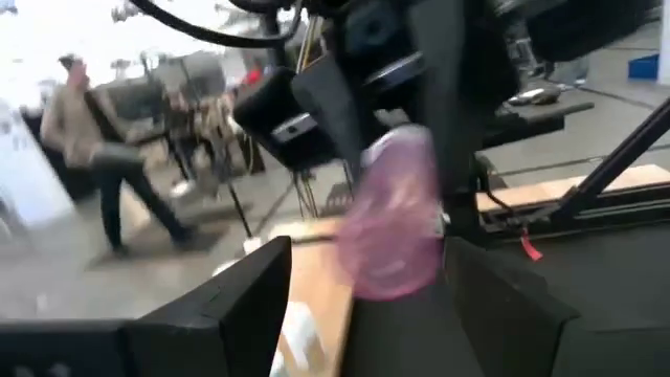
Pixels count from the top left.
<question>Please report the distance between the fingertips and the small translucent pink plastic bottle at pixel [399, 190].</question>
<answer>roughly 0.9 inches</answer>
